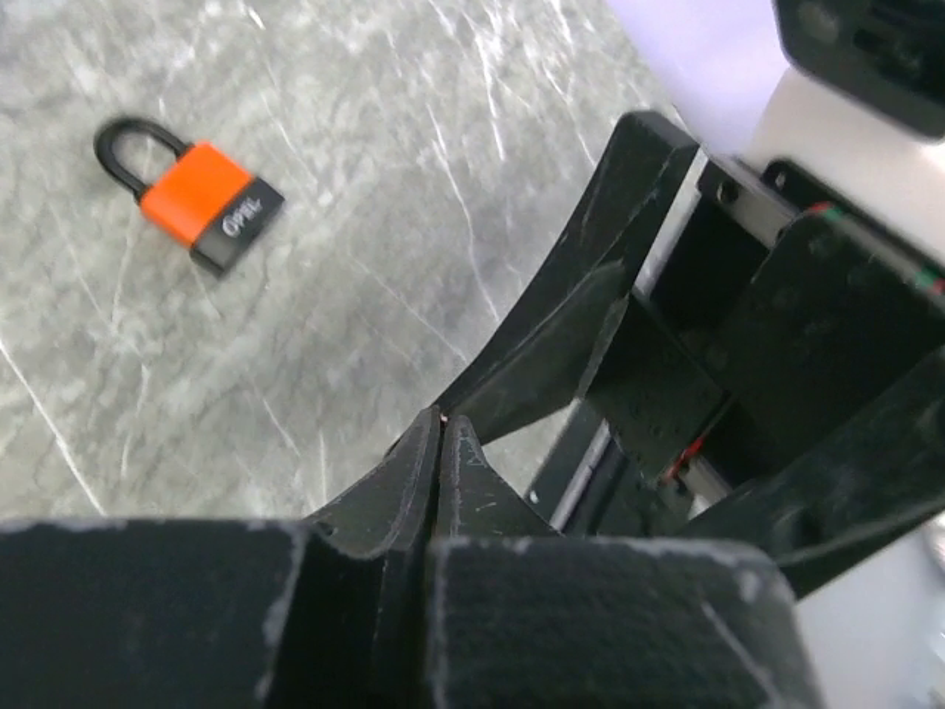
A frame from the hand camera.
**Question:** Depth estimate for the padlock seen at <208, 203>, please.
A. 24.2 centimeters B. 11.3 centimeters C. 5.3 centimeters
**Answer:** A.

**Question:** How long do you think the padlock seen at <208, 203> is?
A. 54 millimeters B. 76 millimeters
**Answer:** B.

